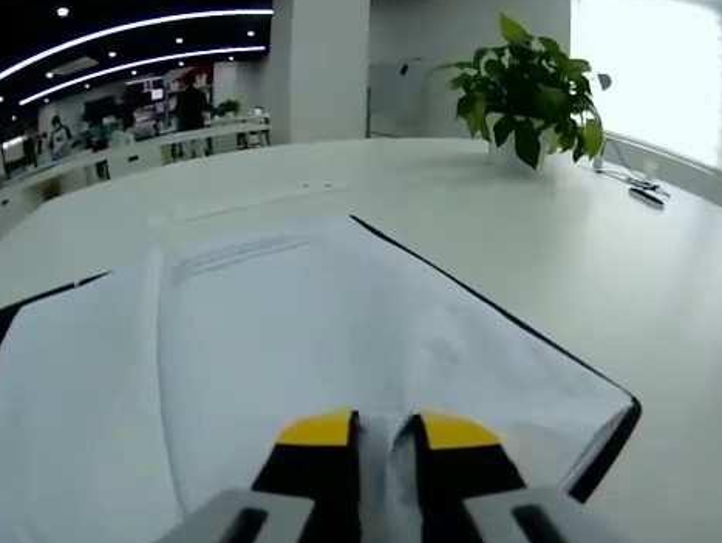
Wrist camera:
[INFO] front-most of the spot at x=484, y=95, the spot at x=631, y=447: the spot at x=631, y=447
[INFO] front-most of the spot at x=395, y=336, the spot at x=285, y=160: the spot at x=395, y=336
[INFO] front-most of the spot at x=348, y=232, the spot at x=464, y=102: the spot at x=348, y=232
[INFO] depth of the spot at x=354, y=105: 2.671 metres
